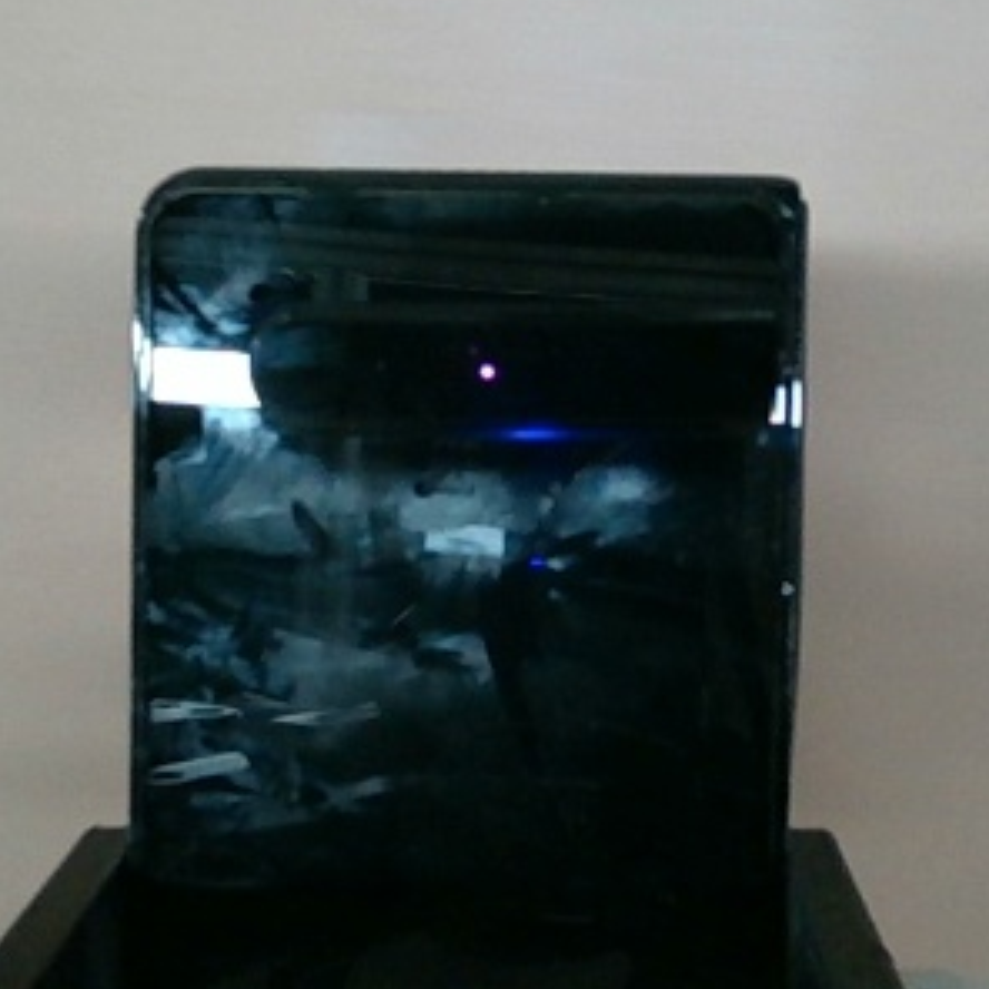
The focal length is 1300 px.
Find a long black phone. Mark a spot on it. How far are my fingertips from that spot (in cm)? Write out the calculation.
Where the fingertips would meet: pixel (457, 878), depth ≈ 16.4 cm
Long black phone: pixel (472, 422), depth ≈ 12.9 cm
Forward = object depth - fingertip depth = 12.9 - 16.4 = -3.5 cm
Right of the fingertips ≈ 0.4 cm
Down from the fingertips ≈ -5.9 cm
Distance = sqrt(forward^2 + right^2 + down^2) = sqrt((-3.5)^2 + 0.4^2 + (-5.9)^2) = 6.9 cm
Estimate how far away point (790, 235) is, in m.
0.128
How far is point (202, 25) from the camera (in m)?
0.237
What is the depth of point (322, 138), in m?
0.239
